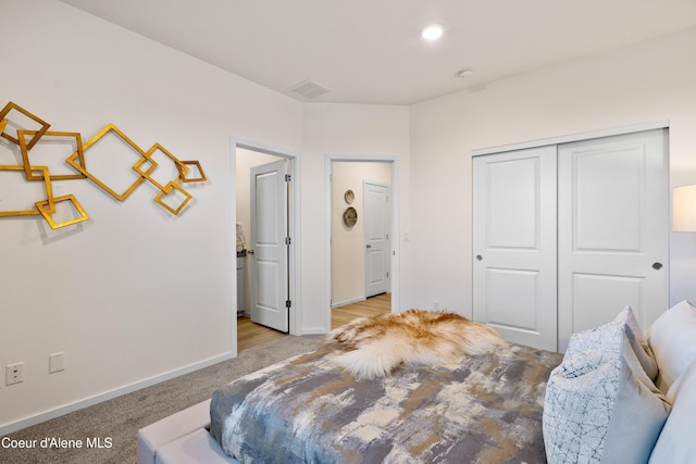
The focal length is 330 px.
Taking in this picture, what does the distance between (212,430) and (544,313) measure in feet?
9.81

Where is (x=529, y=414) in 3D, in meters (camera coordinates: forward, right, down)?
(1.08, 0.59, 0.60)

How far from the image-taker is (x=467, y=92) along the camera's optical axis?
3.50 metres

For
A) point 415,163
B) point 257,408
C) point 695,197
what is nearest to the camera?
point 257,408

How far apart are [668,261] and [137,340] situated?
4.08 metres

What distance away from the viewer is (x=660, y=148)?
2576 mm

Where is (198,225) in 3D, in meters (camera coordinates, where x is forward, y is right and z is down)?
(2.88, -1.31, -0.06)

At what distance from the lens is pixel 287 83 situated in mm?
3330

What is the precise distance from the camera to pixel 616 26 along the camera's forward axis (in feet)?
7.88

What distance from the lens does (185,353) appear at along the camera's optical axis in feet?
9.10

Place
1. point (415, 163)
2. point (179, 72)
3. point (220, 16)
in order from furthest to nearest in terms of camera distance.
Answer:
point (415, 163)
point (179, 72)
point (220, 16)

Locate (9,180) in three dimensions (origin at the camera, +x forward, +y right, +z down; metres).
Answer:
(1.93, -1.99, -0.30)

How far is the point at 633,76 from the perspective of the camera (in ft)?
8.68

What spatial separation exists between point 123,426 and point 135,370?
528 millimetres

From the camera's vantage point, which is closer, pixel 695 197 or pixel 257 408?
pixel 257 408

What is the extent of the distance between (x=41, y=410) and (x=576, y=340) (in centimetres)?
295

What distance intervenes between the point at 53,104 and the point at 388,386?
261 cm

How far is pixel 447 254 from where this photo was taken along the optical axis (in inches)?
144

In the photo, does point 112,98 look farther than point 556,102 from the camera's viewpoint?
No

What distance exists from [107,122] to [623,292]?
4209mm

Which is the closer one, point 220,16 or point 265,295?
point 220,16

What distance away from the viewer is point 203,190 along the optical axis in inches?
115

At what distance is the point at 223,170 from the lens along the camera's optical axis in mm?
3068
